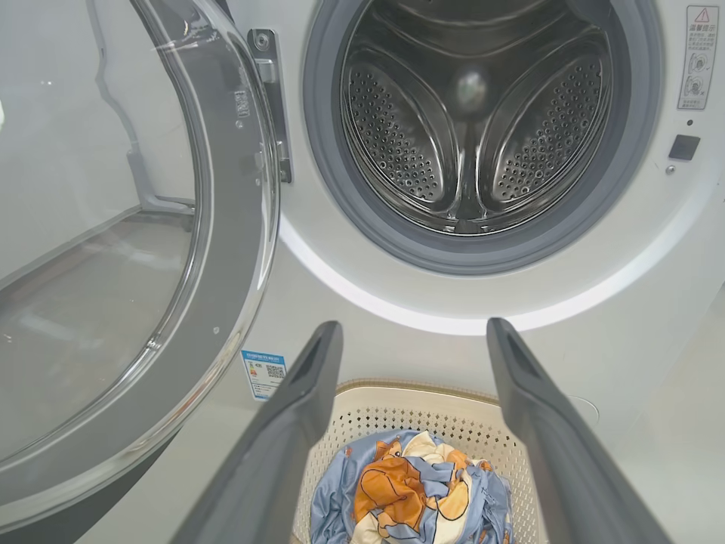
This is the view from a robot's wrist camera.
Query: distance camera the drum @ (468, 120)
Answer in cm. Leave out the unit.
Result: 33.4
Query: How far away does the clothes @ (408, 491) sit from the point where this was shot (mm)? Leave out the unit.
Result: 360
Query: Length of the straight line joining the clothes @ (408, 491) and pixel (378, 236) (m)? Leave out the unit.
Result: 0.251
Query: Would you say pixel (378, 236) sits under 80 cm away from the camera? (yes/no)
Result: yes
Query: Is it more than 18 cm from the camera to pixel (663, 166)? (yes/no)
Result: yes
